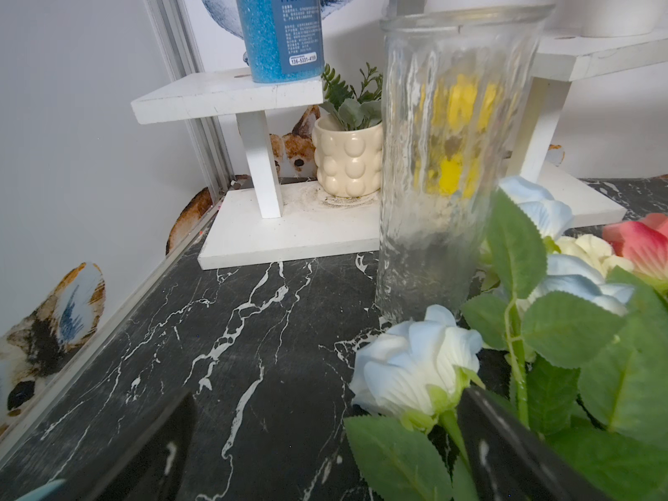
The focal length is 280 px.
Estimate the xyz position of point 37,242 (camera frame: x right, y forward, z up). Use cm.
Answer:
(-26.4, 24.4, 0.6)

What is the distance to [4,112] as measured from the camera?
0.704 feet

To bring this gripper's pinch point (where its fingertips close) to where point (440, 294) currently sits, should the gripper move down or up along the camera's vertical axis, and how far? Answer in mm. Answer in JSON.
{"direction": "up", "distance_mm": 19}

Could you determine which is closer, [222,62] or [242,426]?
[242,426]

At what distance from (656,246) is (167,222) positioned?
52.3 centimetres

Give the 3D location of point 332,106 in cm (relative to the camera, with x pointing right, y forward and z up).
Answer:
(-0.2, 37.6, 18.3)

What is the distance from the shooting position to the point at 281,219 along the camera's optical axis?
344mm

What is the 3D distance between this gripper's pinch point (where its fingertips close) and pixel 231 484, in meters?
0.119

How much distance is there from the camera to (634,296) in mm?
199

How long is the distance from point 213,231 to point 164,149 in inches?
6.23

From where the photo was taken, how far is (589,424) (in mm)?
152

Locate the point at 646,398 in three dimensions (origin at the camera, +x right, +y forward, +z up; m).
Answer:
(0.155, 0.143, -0.069)

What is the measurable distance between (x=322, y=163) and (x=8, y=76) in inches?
11.31

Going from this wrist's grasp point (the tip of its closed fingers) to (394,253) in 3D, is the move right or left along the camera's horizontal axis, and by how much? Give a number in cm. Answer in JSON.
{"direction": "right", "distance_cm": 4.4}

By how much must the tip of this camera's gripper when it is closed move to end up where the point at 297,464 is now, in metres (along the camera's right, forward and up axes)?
(-0.020, 0.074, -0.072)

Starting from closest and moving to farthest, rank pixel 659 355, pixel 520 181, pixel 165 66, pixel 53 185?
pixel 659 355 → pixel 520 181 → pixel 53 185 → pixel 165 66

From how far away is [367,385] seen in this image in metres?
0.168

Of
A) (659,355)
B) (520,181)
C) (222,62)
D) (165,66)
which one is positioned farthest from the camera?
(222,62)

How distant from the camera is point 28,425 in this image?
0.651 ft

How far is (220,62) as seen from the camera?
41.4cm

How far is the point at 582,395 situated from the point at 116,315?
39.8cm

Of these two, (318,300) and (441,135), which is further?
(318,300)

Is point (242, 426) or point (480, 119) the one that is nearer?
point (480, 119)

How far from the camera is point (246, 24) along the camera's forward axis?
0.671 ft

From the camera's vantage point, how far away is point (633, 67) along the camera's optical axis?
21.5 centimetres

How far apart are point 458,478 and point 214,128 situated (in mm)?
515

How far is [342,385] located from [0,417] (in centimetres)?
27.6
